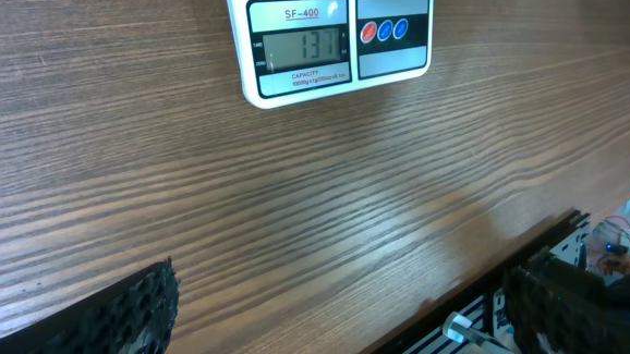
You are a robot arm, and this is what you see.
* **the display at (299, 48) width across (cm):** 1.9
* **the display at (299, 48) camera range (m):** 0.213
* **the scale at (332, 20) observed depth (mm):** 220
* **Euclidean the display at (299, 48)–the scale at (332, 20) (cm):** 2.9
